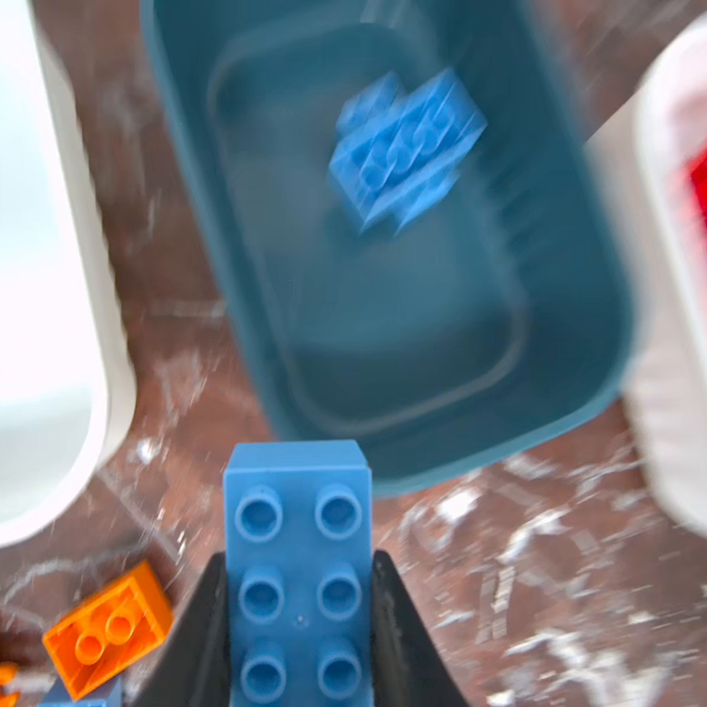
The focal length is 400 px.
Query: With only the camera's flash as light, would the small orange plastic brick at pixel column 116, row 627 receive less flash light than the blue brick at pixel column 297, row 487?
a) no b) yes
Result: b
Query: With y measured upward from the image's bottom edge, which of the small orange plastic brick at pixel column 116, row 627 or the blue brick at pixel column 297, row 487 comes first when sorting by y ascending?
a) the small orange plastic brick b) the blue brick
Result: a
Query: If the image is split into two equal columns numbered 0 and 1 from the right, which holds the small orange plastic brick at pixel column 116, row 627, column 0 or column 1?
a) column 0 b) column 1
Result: b
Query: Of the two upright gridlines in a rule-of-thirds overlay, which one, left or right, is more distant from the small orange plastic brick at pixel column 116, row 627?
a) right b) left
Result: a
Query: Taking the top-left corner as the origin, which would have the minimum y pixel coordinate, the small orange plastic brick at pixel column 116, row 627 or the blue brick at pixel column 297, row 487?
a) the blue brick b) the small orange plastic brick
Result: a
